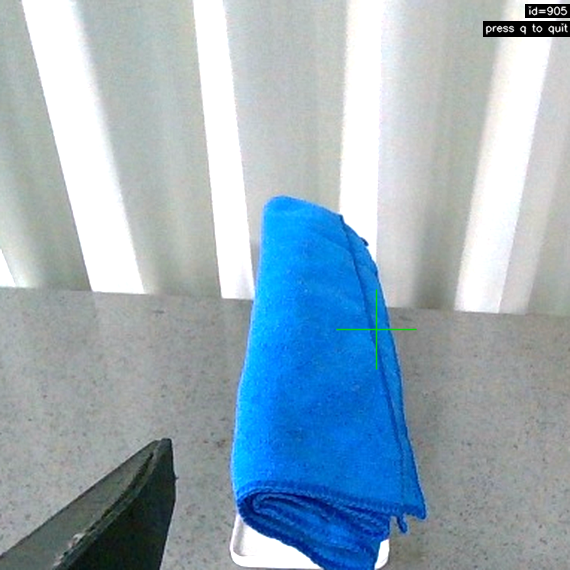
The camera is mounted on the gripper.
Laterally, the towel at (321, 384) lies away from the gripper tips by 2.9 cm to the left.
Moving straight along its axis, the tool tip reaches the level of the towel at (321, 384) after 20.2 cm.
